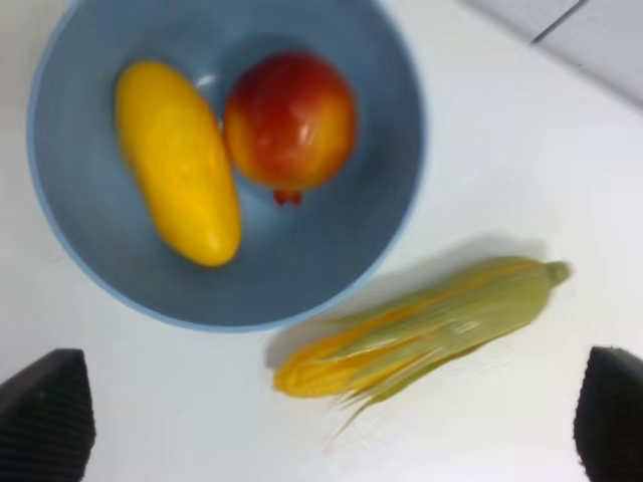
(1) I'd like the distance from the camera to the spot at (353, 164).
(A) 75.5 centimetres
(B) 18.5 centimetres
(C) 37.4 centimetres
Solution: (C) 37.4 centimetres
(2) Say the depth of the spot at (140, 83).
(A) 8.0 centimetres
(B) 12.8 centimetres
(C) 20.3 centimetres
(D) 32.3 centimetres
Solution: (D) 32.3 centimetres
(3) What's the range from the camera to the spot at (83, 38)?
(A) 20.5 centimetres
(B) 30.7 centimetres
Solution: (B) 30.7 centimetres
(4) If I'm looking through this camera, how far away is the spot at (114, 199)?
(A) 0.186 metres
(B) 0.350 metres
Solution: (B) 0.350 metres
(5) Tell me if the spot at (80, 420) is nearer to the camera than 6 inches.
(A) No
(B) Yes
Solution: (B) Yes
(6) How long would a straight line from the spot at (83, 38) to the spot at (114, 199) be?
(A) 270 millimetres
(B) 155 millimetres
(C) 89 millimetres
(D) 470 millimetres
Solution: (C) 89 millimetres
